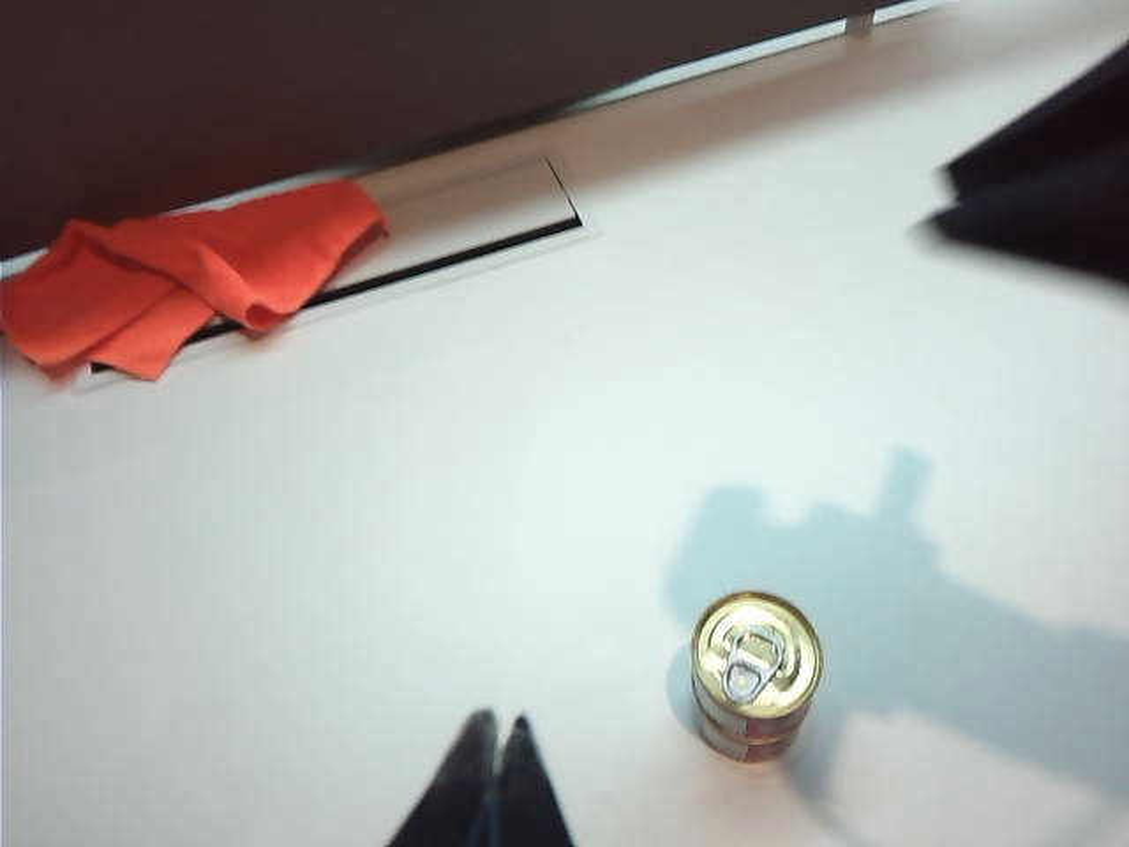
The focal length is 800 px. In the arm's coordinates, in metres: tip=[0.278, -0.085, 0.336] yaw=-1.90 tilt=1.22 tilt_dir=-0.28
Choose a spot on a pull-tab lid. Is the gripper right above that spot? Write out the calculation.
Pull-tab lid: pixel (757, 659)
Going straight down, the gripper lands: below the image
Error right in the image ≈ 0.054 m
Error up in the image ≈ 0.115 m
Image right, in the arm's axes = (cos(yaw), sin(yaw)) = (cos(-1.90), sin(-1.90)) = (-0.323, -0.946)
Image up, in the arm's axes = (-sin(yaw), cos(yaw)) = (0.946, -0.323)
Move = error right × image right + error up × image up = 0.054 × (-0.323, -0.946) + 0.115 × (0.946, -0.323) = (0.091, -0.088) m
Target = tip + move = (0.278, -0.085) + (0.091, -0.088) = (0.369, -0.173) m
Length of the move = √(0.091² + (-0.088)²) = 0.127 m
Lined up (within 0.02 m)? 0.127 ≥ 0.02, so no
